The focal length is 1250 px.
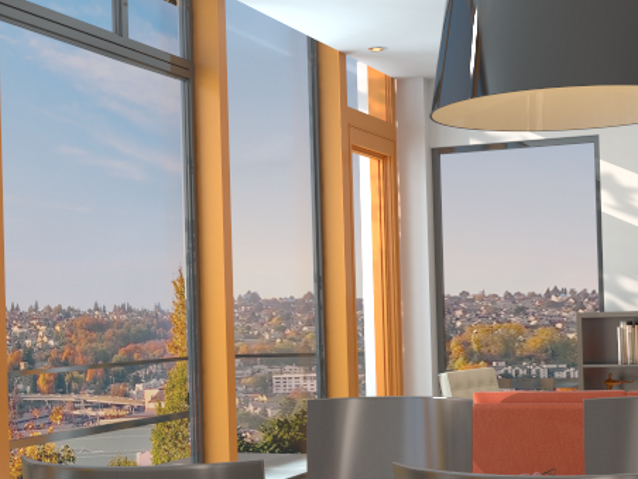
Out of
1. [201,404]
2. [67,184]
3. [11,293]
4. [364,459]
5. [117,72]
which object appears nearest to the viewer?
[364,459]

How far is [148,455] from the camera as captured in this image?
6.89 meters

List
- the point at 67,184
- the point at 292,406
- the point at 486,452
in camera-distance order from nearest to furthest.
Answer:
the point at 486,452
the point at 67,184
the point at 292,406

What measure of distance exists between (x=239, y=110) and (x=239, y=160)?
0.32 metres

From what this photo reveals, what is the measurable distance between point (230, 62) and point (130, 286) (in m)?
1.94

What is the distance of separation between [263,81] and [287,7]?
69 cm

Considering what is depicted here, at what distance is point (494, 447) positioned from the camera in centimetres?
529

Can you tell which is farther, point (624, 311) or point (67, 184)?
point (624, 311)

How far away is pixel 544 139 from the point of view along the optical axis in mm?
10196

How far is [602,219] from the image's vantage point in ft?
32.6

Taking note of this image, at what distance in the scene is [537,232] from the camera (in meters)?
10.2

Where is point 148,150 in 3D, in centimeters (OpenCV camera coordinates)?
(-95, -50, 707)

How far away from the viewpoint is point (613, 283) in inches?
390

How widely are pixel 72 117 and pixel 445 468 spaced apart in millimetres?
3640

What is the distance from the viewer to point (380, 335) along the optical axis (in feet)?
33.4

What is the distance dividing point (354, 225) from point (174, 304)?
279cm

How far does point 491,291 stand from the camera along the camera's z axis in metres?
10.3

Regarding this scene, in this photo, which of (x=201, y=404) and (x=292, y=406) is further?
(x=292, y=406)

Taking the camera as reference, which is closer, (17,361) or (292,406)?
(17,361)

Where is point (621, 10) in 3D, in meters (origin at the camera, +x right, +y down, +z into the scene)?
(0.56, -0.42, 2.32)

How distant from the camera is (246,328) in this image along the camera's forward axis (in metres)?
8.10

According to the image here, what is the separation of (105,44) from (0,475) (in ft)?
7.94

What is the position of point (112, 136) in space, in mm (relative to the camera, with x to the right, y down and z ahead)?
(-1102, -547, 6724)
